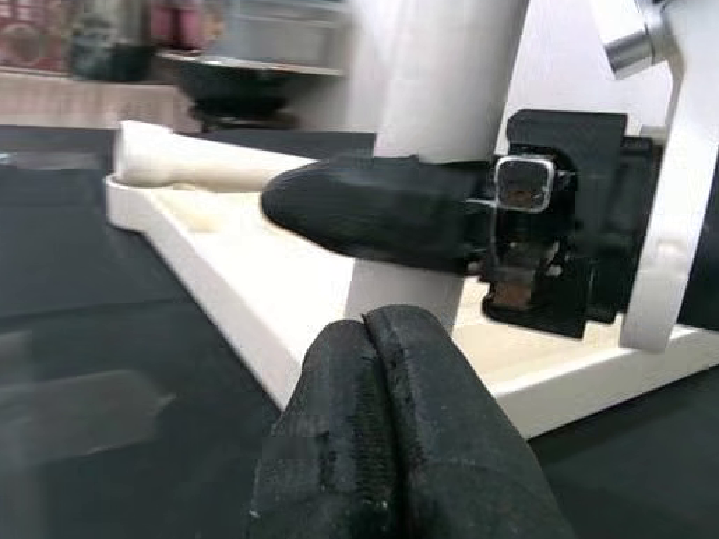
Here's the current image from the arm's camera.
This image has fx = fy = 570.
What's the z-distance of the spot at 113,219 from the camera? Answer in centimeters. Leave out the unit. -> 45.5
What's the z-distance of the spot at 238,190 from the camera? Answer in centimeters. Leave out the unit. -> 49.6
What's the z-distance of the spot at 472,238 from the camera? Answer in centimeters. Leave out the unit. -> 15.0
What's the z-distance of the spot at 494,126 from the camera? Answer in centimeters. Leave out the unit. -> 16.1
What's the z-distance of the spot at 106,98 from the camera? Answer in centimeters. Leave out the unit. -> 125.0
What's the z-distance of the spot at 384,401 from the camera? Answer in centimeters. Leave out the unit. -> 7.0
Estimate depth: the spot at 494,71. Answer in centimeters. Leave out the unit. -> 15.5
